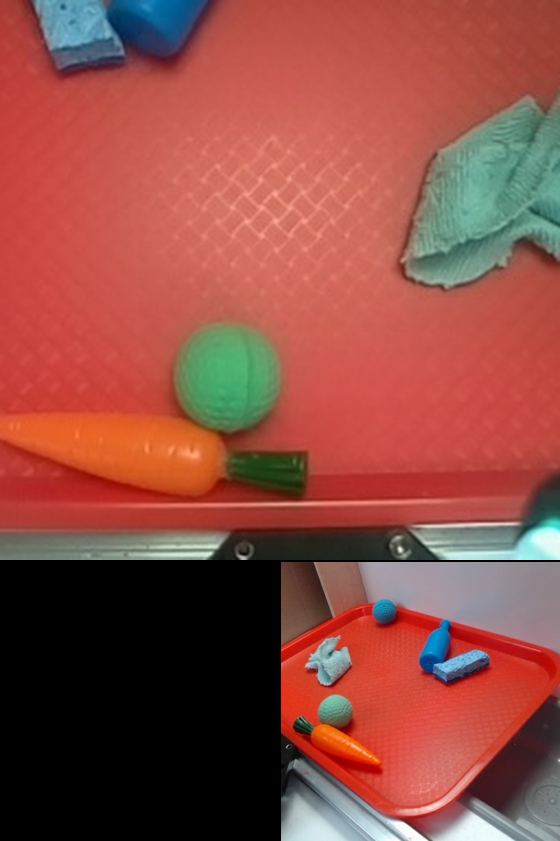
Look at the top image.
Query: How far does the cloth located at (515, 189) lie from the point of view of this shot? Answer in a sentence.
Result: Along the camera's viewing axis, the cloth located at (515, 189) is 11.1 inches out.
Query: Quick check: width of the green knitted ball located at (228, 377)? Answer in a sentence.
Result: To grasp the green knitted ball located at (228, 377), the gripper must open about 1.6 inches.
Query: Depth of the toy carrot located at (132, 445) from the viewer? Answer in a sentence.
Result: In this image, the depth of the toy carrot located at (132, 445) is roughly 10.7 inches.
